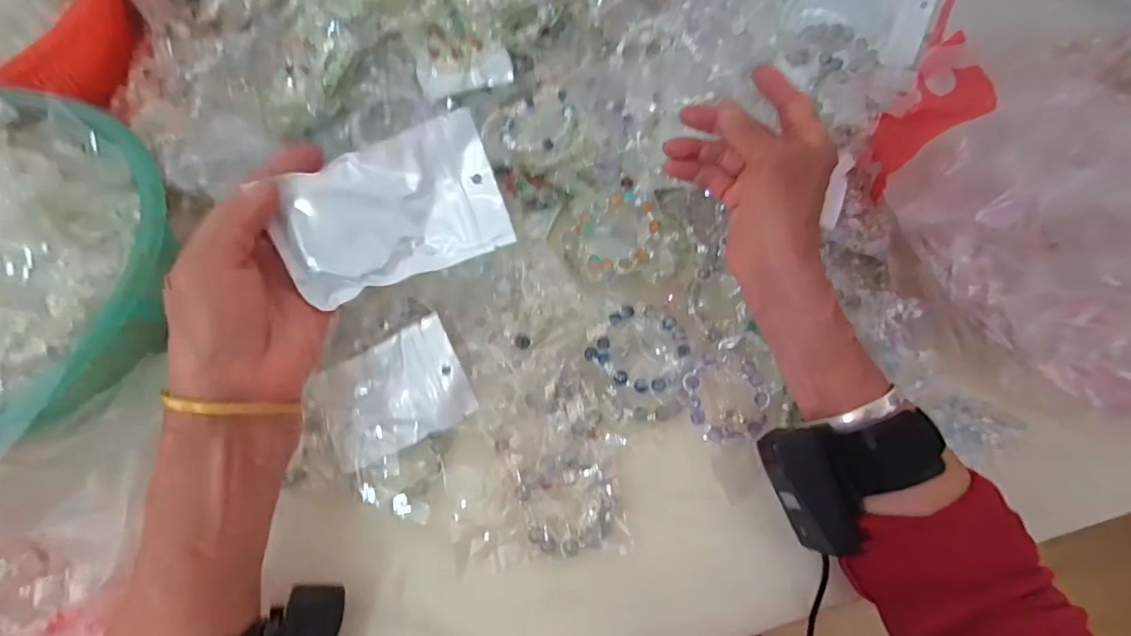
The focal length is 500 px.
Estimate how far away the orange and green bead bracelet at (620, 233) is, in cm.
35.7
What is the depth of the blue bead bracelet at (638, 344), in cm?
34.0
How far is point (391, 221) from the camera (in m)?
0.27
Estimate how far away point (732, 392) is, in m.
0.32
